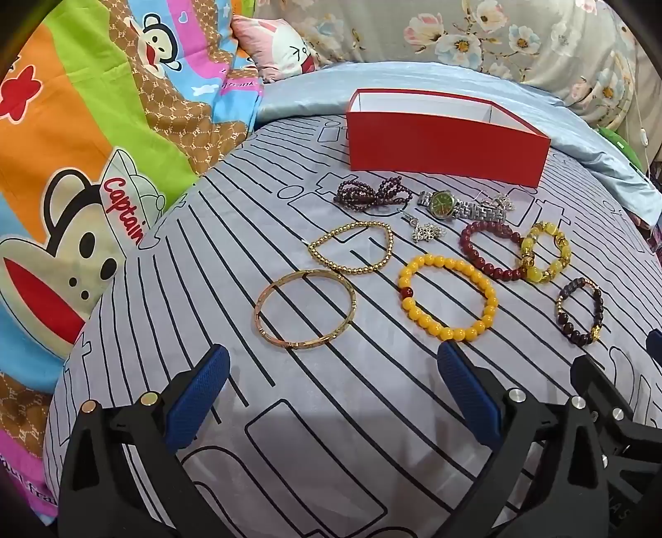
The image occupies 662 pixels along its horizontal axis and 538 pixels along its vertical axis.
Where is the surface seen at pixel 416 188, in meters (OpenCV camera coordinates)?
(0.079, -0.075, 0.219)

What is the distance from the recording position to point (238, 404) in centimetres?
11.3

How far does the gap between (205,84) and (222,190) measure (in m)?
0.390

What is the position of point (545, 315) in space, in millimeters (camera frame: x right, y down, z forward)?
(141, 30, 122)

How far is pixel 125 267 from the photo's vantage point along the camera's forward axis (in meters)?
0.195

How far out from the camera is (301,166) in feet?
0.904

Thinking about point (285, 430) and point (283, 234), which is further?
point (283, 234)

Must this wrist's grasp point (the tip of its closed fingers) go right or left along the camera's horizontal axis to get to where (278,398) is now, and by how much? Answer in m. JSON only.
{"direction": "left", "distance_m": 0.026}

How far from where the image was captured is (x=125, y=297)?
6.59 inches

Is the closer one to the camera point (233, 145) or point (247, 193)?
point (247, 193)

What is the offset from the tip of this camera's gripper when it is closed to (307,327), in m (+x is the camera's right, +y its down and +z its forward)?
(-0.013, -0.002, 0.011)

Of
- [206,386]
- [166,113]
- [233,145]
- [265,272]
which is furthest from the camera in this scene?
[233,145]

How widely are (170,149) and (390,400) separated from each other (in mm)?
405

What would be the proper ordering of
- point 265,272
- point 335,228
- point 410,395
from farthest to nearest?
point 335,228, point 265,272, point 410,395

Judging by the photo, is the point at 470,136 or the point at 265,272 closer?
the point at 265,272

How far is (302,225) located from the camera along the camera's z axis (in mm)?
201

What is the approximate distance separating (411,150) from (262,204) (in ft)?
0.508

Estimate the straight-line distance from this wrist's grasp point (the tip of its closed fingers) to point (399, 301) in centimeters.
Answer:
4.7

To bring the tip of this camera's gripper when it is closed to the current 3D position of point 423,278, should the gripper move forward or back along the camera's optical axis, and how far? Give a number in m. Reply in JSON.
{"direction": "forward", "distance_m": 0.024}

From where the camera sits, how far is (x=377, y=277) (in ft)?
0.525

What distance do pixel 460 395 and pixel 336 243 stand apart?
13.0cm

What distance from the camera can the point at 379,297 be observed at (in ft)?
0.493

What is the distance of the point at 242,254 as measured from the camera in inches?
7.33

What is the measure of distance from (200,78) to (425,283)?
0.641m

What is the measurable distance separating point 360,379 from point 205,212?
0.705 feet

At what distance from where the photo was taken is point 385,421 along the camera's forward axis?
0.102 meters

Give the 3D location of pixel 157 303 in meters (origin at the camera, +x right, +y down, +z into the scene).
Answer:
(-0.133, 0.026, 0.161)
